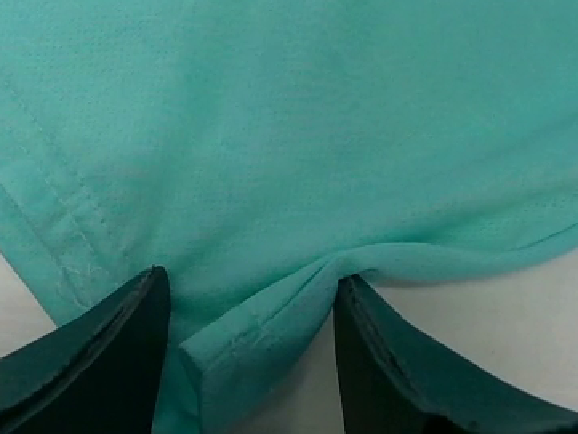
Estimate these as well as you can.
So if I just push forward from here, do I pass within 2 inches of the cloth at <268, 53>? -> Yes.
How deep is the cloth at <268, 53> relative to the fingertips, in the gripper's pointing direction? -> 0.043 meters.
